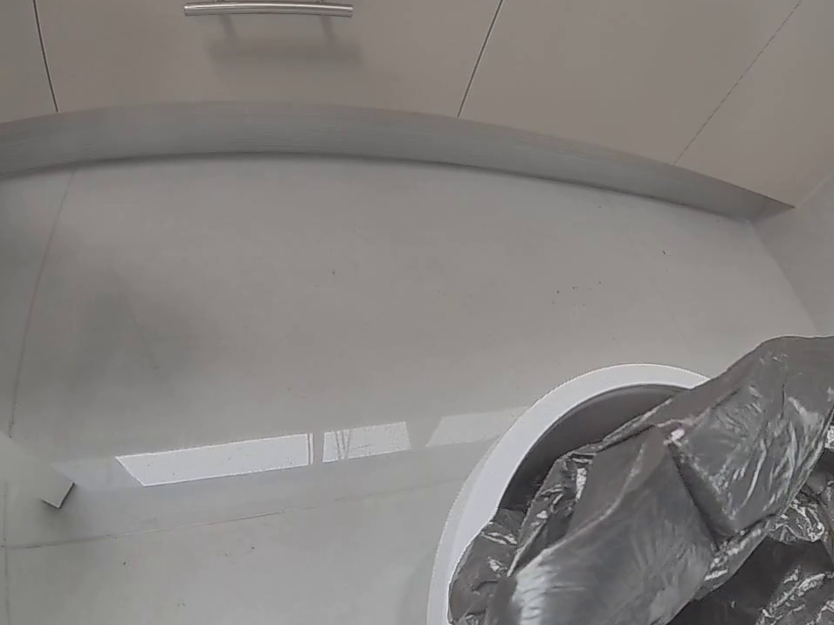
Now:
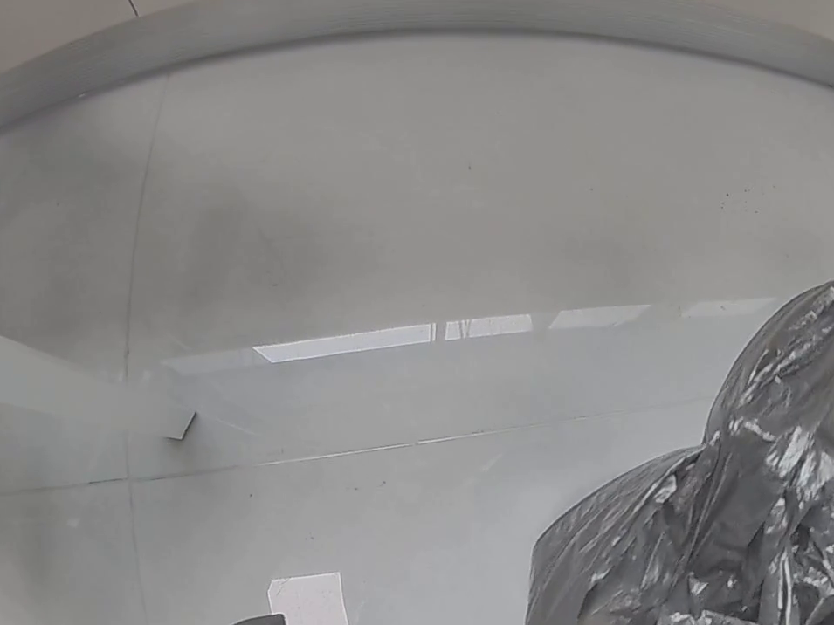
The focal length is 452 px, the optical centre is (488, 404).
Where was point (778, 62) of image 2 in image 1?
[607, 182]
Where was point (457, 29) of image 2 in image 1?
[331, 155]
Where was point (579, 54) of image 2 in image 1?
[434, 180]
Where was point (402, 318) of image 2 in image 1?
[271, 400]
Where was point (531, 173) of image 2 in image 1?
[388, 278]
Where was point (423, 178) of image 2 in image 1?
[294, 281]
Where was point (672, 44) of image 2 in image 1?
[514, 171]
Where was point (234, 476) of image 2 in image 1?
[109, 545]
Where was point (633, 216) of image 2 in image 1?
[476, 314]
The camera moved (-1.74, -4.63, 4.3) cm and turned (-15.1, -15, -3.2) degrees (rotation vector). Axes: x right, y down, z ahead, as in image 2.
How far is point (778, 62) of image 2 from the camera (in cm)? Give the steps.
Match in image 1: (607, 182)
Lens distortion: too large to triangulate
Depth by eye ≈ 48.5 cm
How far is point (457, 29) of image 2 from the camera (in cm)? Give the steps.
Match in image 1: (331, 155)
Lens distortion: too large to triangulate
Depth by eye ≈ 43.6 cm
